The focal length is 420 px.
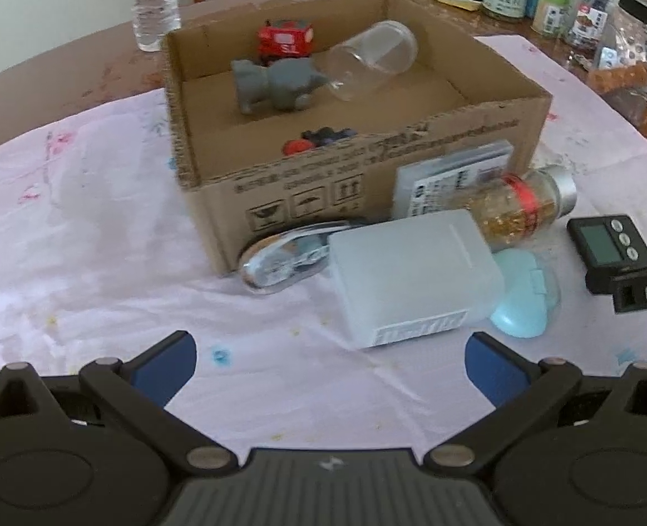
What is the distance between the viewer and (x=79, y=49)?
0.48m

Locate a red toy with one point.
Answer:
[286, 39]

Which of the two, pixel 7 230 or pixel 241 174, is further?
pixel 7 230

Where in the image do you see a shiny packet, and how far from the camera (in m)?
(280, 256), 0.228 m

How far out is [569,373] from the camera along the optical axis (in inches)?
3.28

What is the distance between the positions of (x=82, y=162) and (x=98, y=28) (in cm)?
103.0

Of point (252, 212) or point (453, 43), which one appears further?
point (453, 43)

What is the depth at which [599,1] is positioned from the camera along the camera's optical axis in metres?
0.40

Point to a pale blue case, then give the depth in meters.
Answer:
(525,300), 0.215 meters

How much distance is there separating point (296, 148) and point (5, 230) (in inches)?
10.06

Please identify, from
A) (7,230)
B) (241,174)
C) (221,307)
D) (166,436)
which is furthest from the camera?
(7,230)

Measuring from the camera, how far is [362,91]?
1.063ft

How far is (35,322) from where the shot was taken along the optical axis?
0.734 feet

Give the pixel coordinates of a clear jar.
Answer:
(372, 58)

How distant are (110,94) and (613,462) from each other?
1.640ft

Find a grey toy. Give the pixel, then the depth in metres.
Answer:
(275, 83), 0.299 metres

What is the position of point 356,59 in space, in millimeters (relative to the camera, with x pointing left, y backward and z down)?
(-25, -295, -158)

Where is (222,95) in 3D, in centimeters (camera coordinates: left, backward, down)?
(9.2, -34.8, -15.1)

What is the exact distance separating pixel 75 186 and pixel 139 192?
0.07 meters

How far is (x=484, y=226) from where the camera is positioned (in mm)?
230

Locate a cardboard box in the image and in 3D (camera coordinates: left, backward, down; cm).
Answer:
(497, 114), at (-10.9, -23.0, -9.1)

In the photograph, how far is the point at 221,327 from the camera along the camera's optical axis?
231 millimetres

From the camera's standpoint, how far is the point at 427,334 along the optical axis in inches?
8.93
